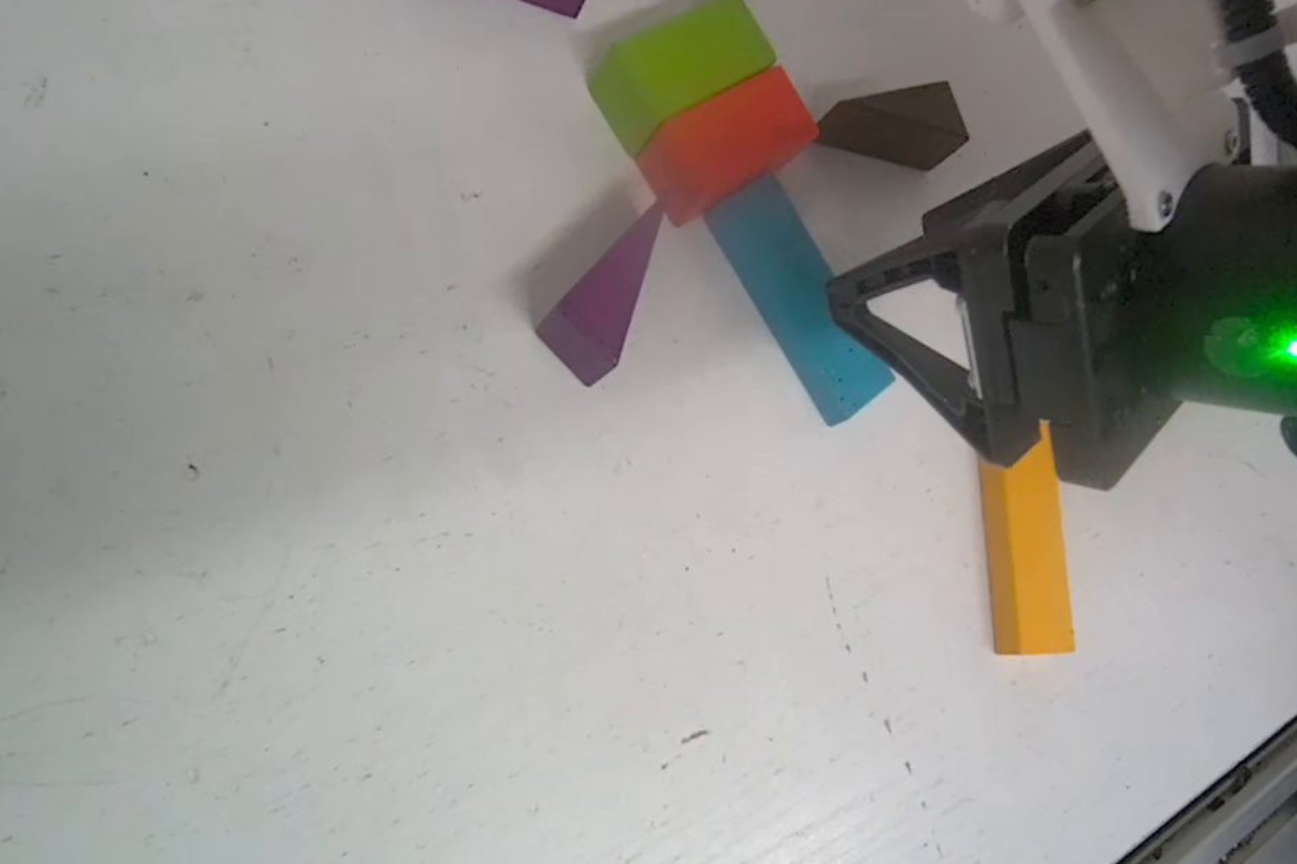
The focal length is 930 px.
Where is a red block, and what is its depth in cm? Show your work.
Pixel: (745, 130)
Opposite edges: (652, 186), (799, 97)
Size in the image = √((799 − 652)² + (186 − 97)²) = 172 px
Actual size ≈ 6.4 cm
Distance from the camera = focal length × actual size / size in the image = 930 × 6.4 / 172 = 34.6 cm
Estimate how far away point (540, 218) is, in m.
0.327
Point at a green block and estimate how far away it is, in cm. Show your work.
Pixel: (709, 50)
Opposite edges: (604, 115), (752, 17)
Size in the image = √((752 − 604)² + (115 − 17)²) = 178 px
Actual size ≈ 6.5 cm
Distance from the camera = focal length × actual size / size in the image = 930 × 6.5 / 178 = 34.0 cm
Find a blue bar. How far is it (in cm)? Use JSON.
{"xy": [755, 223], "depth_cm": 35.1}
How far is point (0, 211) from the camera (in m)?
0.256
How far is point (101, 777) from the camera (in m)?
0.239
